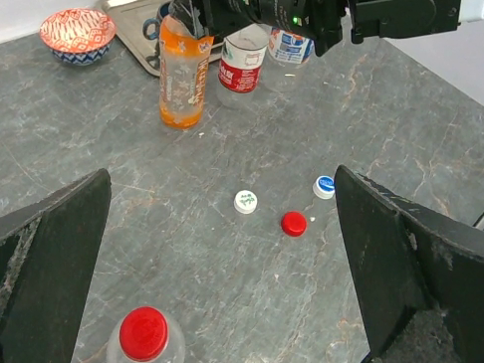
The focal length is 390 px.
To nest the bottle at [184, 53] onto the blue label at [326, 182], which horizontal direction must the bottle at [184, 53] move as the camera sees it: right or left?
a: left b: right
b

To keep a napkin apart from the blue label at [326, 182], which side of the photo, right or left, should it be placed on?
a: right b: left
b

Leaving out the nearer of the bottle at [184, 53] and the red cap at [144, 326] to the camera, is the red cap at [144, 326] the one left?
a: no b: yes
a

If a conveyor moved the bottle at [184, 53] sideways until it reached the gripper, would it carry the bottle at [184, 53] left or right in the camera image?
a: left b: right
b

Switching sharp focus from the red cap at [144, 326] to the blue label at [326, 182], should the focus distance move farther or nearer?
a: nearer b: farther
b

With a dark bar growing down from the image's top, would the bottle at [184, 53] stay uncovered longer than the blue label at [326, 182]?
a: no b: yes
a

